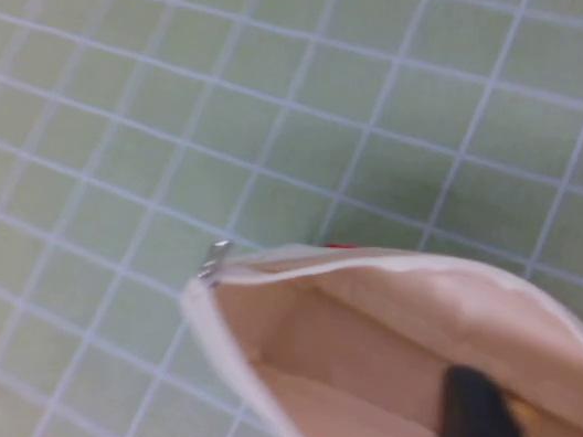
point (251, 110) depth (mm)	376
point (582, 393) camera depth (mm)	274
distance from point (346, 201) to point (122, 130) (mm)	144
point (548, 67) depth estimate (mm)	337
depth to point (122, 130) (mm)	395
